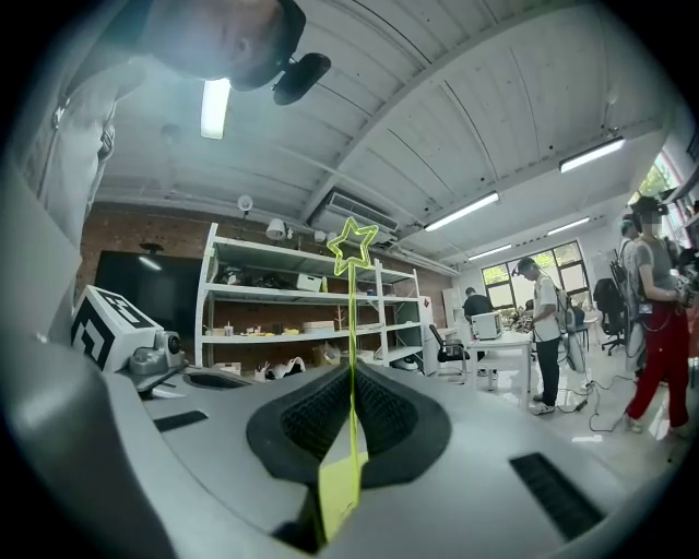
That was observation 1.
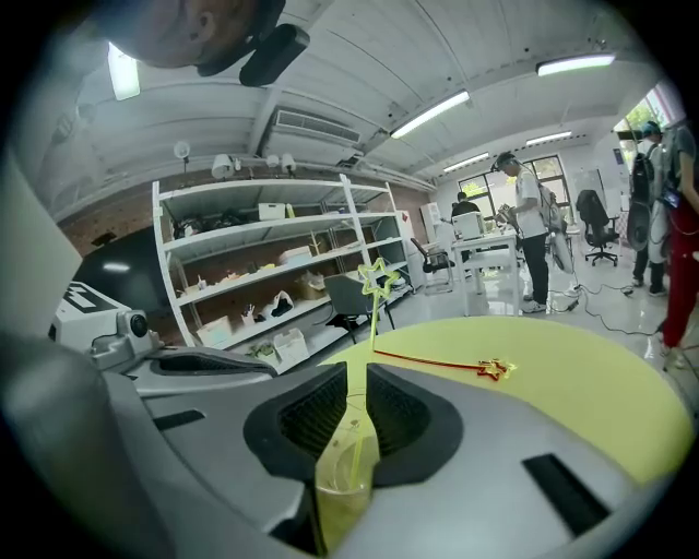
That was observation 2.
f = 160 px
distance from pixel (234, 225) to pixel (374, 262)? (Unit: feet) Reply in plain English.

They're about 8.5ft apart.

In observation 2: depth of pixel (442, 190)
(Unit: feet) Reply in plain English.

Depth: 16.7ft.

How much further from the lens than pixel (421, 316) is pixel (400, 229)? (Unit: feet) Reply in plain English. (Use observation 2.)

2.2ft farther.

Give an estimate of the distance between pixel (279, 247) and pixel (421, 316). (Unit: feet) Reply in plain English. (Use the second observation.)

The distance is about 7.2ft.

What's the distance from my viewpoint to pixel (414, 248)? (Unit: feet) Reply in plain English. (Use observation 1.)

The camera is 14.4ft from pixel (414, 248).

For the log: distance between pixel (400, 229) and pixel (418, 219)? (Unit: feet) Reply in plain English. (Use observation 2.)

Close to 8.8ft.

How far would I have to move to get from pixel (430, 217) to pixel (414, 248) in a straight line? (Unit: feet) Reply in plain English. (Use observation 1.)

Straight line: 4.9ft.

